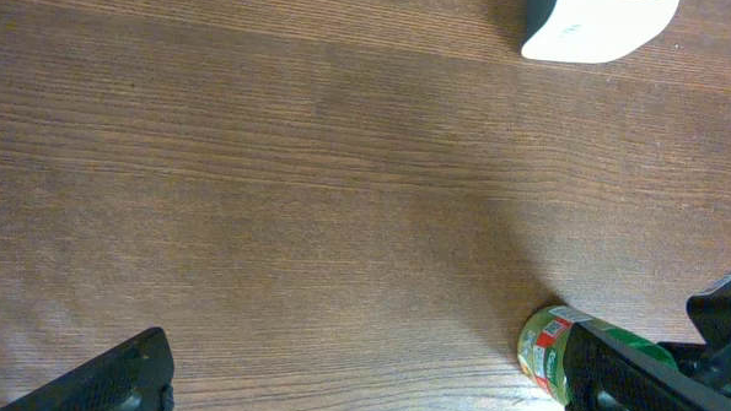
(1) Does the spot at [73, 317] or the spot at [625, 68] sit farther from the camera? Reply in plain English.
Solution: The spot at [625, 68], by depth.
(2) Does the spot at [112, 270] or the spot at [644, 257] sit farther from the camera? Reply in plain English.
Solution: The spot at [644, 257], by depth.
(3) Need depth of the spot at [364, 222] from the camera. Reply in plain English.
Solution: Around 292 millimeters.
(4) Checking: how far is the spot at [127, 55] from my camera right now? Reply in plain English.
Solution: That's 261 millimeters.
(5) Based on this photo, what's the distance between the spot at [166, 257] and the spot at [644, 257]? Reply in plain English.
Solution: 379 millimeters
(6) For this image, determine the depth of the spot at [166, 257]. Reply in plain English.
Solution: It's about 269 millimeters away.
